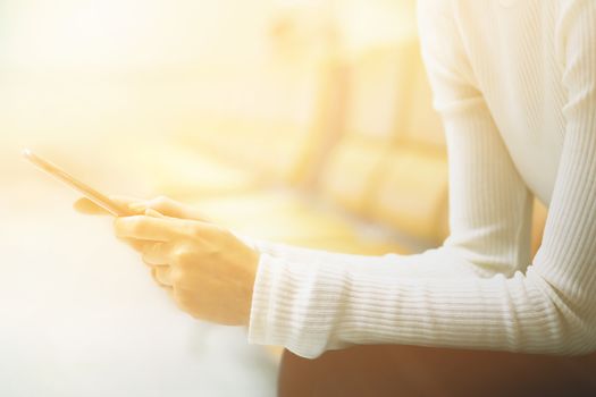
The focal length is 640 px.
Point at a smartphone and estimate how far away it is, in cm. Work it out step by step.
Pixel: (76, 184)
Edge pixels: (23, 151), (128, 214)
Span in the image = √((128 - 23)² + (214 - 151)²) = 122 px
Actual span ≈ 11.0 cm
Distance = focal length × actual span / span in the image = 640 × 11.0 / 122 = 57.7 cm
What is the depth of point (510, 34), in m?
0.65
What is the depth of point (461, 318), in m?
0.61
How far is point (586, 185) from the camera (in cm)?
57.2
